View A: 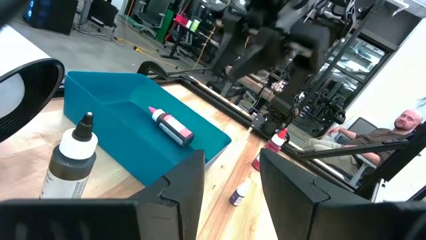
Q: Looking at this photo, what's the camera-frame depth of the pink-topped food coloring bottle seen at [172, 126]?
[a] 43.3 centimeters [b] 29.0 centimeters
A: [a]
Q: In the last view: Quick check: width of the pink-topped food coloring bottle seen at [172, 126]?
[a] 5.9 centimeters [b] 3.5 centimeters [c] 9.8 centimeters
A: [b]
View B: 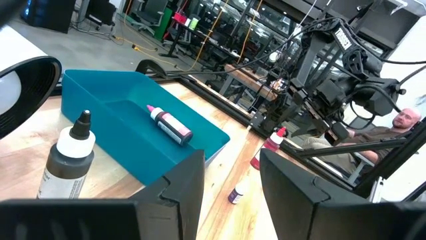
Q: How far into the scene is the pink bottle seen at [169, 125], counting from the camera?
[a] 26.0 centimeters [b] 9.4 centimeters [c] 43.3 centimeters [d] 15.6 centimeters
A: [c]
